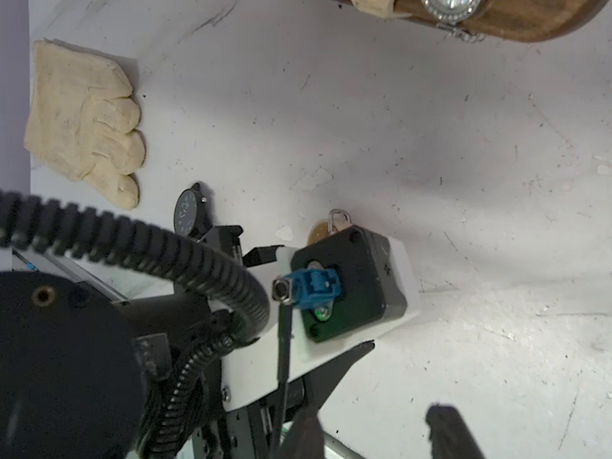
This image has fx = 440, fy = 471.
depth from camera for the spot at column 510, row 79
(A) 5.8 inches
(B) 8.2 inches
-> B
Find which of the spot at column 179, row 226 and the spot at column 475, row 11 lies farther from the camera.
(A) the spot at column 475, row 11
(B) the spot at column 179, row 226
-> B
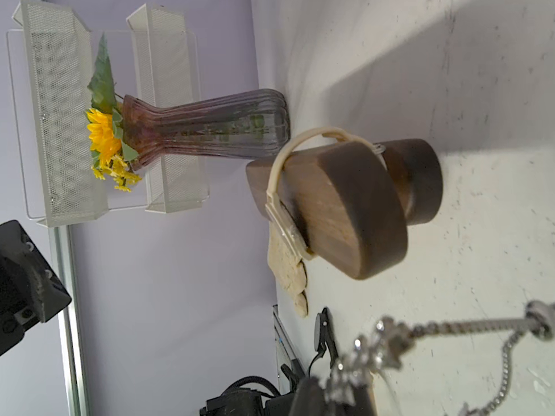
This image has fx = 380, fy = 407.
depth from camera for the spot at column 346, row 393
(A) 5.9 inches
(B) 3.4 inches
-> B
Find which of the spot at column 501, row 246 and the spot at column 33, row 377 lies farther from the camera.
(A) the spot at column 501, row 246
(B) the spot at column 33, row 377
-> B
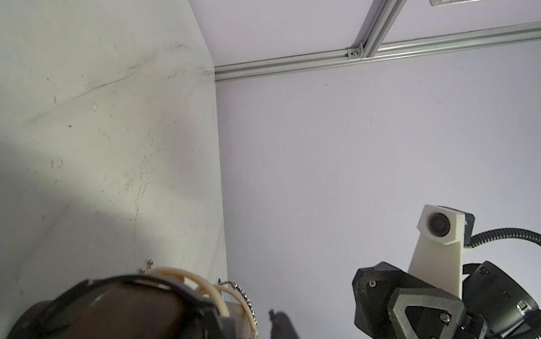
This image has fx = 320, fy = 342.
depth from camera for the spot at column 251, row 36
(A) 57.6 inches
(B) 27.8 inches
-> B
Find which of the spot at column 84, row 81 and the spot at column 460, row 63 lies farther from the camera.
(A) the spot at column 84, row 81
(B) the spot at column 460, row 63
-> B
